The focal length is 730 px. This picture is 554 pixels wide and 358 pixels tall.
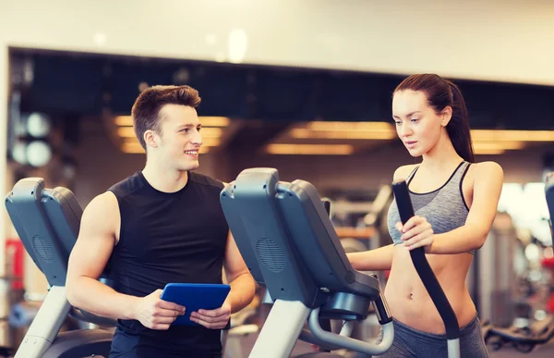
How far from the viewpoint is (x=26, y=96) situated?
6.55 metres

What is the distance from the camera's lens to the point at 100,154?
41.3 ft

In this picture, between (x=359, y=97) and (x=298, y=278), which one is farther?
(x=359, y=97)

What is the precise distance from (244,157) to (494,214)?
39.8ft

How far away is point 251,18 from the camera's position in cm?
686

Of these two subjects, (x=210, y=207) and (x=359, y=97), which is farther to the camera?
(x=359, y=97)

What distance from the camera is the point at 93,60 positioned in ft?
21.9

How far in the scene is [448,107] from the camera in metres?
1.99

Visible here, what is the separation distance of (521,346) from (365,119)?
107 inches

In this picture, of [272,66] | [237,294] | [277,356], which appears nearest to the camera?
[277,356]

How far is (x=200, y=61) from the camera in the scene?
22.3ft

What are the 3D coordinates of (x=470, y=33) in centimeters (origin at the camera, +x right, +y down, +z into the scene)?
(200, -150, 758)

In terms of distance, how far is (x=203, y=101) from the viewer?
22.9 feet

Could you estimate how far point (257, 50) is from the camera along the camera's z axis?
690 cm

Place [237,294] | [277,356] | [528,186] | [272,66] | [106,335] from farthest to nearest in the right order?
[528,186], [272,66], [106,335], [237,294], [277,356]

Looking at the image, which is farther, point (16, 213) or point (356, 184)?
point (356, 184)

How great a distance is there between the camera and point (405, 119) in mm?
1941

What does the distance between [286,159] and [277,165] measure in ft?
0.69

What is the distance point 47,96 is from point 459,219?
540cm

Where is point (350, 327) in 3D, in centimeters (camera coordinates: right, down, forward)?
(22, 44, 216)

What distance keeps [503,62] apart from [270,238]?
6.64 meters

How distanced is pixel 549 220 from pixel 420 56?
5.97 m

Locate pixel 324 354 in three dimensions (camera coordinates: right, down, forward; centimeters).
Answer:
(15, 55, 230)
